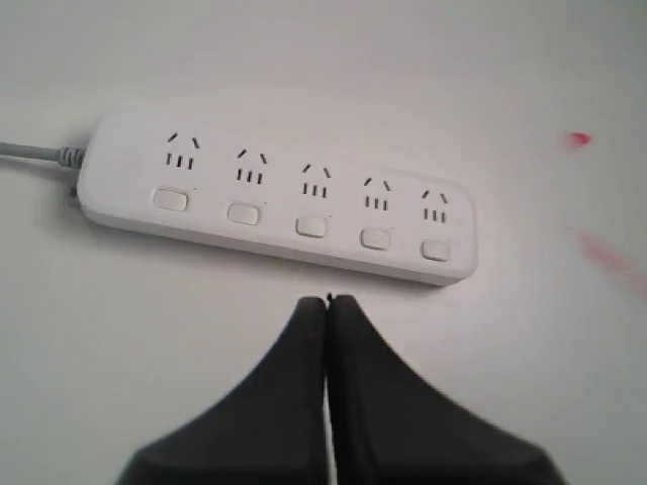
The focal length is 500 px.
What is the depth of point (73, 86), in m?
0.312
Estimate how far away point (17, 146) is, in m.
0.282
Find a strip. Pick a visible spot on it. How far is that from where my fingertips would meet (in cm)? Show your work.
Where the fingertips would meet: pixel (328, 352), depth ≈ 12.0 cm
Strip: pixel (277, 196), depth ≈ 29.5 cm
Ahead = object depth - fingertip depth = 29.5 - 12.0 = 17.5 cm
Right of the fingertips ≈ -2.8 cm
Down from the fingertips ≈ -4.6 cm
Straight-line distance = √(ahead² + right² + down²) = √(17.5² + (-2.8)² + (-4.6)²) = 18.3 cm
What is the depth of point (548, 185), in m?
0.386
